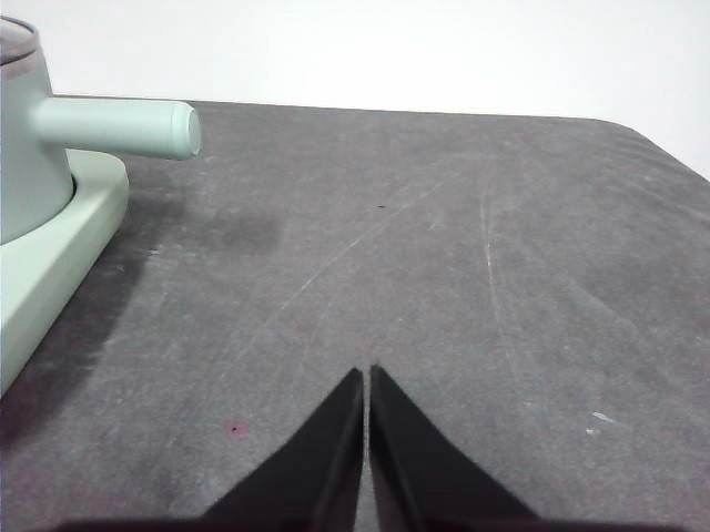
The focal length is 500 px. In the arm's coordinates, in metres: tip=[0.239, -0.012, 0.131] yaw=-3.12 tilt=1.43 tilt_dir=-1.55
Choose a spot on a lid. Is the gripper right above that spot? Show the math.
Lid: at (18, 36)
Going straight down, the gripper lands: below the picture
Error right in the picture ~ -0.189 m
Error up in the picture ~ 0.201 m
Picture right, in the arm's axes = (cos(yaw), sin(yaw)) = (cos(-3.12), sin(-3.12)) = (-1.000, -0.022)
Picture up, in the arm's axes = (-sin(yaw), cos(yaw)) = (0.022, -1.000)
Move = error right * picture right + error up * picture up = -0.189 * (-1.000, -0.022) + 0.201 * (0.022, -1.000) = (0.193, -0.197) m
New position = tip + move = (0.239, -0.012) + (0.193, -0.197) = (0.432, -0.209) m
Length of the move = sqrt(0.193**2 + (-0.197)**2) = 0.276 m
Lined up (within 0.02 m)? 0.276 >= 0.02, so no
